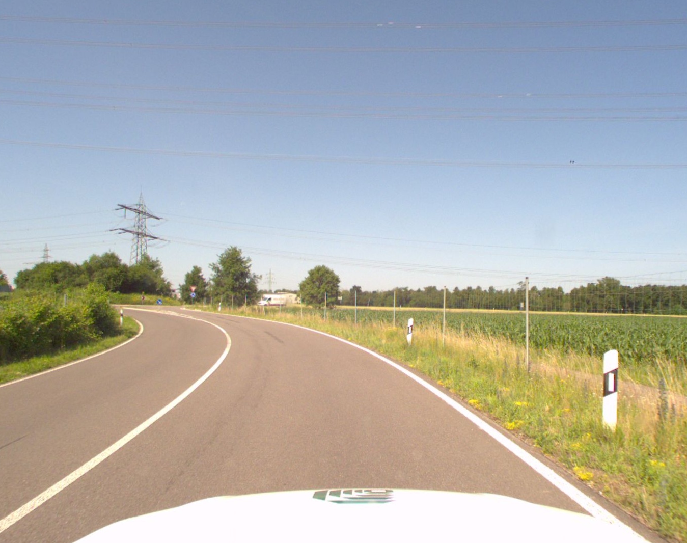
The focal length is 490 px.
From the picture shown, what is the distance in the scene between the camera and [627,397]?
5967mm

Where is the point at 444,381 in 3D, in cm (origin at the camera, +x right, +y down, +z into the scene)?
(185, 199, 886)

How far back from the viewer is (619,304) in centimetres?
614

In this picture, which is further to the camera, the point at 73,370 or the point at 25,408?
the point at 73,370

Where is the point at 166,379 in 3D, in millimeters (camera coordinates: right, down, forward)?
(-3773, 2283, 10442)

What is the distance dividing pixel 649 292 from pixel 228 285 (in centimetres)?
6603

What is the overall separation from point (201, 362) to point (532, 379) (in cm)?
868

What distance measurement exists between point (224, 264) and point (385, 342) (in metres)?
57.9

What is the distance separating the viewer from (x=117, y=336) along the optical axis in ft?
76.7

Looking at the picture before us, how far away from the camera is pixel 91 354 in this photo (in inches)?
646

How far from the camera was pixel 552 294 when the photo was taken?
8.00m

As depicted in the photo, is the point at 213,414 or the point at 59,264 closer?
the point at 213,414

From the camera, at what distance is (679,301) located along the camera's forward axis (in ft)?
17.1

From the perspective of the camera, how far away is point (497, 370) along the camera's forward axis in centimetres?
913

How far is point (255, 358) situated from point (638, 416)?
34.4ft

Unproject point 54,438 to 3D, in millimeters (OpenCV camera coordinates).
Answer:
(-3523, 2019, 5933)

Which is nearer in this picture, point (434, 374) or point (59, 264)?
point (434, 374)

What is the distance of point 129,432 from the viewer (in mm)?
5961

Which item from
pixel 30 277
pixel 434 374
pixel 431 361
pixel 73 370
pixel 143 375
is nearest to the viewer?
pixel 434 374

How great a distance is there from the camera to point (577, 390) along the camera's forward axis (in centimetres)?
679

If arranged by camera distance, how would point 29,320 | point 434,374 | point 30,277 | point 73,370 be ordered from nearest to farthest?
point 434,374, point 73,370, point 29,320, point 30,277

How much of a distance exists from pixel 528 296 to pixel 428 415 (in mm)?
3461

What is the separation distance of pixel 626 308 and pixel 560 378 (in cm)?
210
